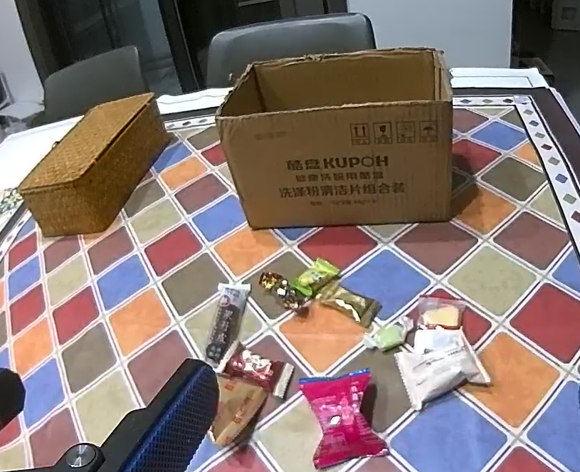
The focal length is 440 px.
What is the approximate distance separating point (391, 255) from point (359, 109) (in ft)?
0.50

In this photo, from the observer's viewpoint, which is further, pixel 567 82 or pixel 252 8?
pixel 252 8

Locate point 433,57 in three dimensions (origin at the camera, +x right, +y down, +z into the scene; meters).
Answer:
(0.157, -0.208, 0.459)

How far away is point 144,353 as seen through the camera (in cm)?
41.9

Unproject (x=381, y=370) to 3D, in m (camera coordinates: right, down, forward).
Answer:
(0.072, 0.112, 0.346)

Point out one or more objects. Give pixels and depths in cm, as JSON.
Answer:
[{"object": "pink packet", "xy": [344, 418], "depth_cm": 29.5}, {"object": "open brown cardboard box", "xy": [340, 161], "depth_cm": 42.2}, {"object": "white packet", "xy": [440, 368], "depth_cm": 30.7}, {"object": "gold wrapper", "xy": [351, 304], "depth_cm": 39.4}]

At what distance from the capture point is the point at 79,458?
0.07 metres

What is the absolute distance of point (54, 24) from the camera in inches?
69.80

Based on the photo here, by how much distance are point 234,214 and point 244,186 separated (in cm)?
8.7

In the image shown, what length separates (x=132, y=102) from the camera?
0.70 m

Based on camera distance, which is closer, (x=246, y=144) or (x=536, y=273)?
(x=536, y=273)

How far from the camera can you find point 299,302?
0.41 metres

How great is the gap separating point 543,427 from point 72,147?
706 millimetres

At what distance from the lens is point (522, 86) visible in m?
0.66

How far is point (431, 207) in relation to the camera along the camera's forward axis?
441 millimetres

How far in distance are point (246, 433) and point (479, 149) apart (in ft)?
1.48

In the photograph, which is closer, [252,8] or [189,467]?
[189,467]

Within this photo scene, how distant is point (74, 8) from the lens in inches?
67.15
